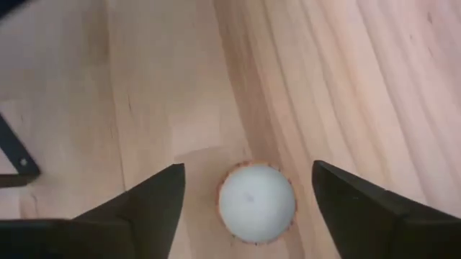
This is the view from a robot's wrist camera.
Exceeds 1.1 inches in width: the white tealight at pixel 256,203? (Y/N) Y
